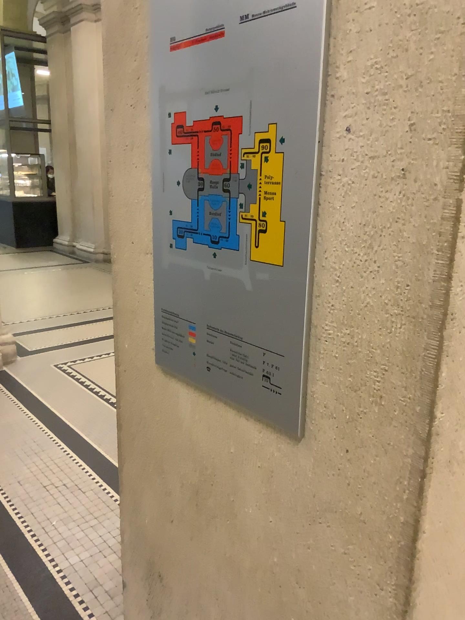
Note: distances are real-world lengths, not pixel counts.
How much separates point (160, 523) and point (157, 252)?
67cm

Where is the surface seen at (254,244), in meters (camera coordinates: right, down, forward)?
(0.04, -0.09, 0.84)

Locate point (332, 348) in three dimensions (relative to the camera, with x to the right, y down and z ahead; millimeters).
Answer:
(148, 67, 763)

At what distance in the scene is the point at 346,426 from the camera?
763mm

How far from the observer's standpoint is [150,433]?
122cm

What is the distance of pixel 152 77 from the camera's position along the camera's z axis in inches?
38.7

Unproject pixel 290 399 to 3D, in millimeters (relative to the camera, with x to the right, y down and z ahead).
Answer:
(95, 154, 826)

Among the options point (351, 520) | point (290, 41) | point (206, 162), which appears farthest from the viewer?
point (206, 162)

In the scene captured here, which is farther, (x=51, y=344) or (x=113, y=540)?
(x=51, y=344)

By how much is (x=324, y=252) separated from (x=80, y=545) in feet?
6.62

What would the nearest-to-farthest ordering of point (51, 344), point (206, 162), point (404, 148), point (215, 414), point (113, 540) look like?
point (404, 148) → point (206, 162) → point (215, 414) → point (113, 540) → point (51, 344)

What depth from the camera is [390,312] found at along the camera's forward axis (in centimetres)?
68

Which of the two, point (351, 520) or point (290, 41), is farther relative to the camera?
point (351, 520)

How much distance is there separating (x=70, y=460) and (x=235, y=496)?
216 cm

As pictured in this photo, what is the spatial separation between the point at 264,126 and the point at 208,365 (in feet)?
1.46

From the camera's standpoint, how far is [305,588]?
34.8 inches

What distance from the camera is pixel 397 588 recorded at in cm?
74

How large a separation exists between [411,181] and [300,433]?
430 millimetres

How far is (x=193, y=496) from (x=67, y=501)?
168cm

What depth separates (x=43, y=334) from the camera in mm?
4895

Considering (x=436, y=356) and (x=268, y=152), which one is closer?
(x=436, y=356)

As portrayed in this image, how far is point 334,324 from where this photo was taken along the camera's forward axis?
753 millimetres

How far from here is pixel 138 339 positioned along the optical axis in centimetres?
120
